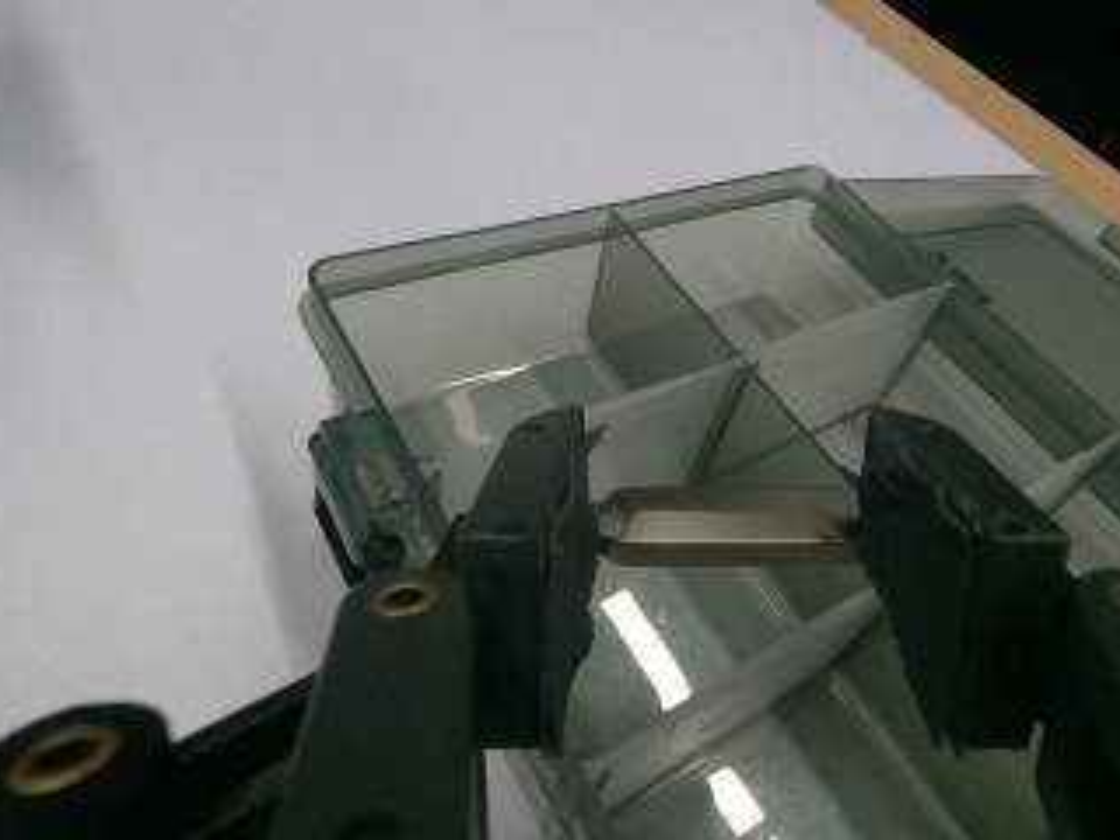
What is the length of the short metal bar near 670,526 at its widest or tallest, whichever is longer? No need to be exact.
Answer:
around 3 centimeters
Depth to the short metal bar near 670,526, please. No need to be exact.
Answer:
around 9 centimeters
